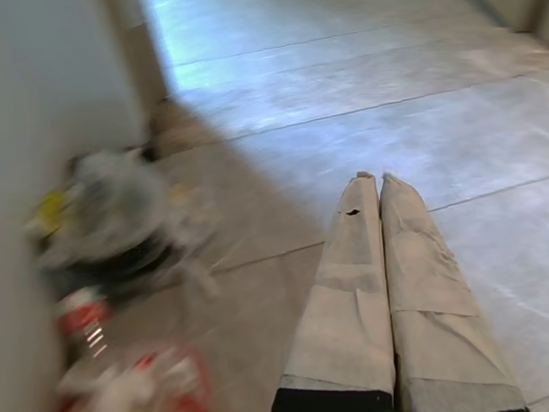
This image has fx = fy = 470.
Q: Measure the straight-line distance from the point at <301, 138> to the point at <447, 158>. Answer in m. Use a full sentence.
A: The distance from the point at <301, 138> to the point at <447, 158> is 0.358 m.
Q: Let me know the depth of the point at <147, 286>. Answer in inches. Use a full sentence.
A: In this image, the depth of the point at <147, 286> is roughly 35.9 in.
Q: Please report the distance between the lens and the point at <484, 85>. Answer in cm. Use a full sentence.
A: The distance between the lens and the point at <484, 85> is 125.3 cm.
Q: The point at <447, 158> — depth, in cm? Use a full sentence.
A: The distance between the lens and the point at <447, 158> is 107.2 cm.
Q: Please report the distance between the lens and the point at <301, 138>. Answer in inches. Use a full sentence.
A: The z-distance from the camera to the point at <301, 138> is 46.1 in.
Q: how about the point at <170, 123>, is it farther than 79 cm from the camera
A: Yep.
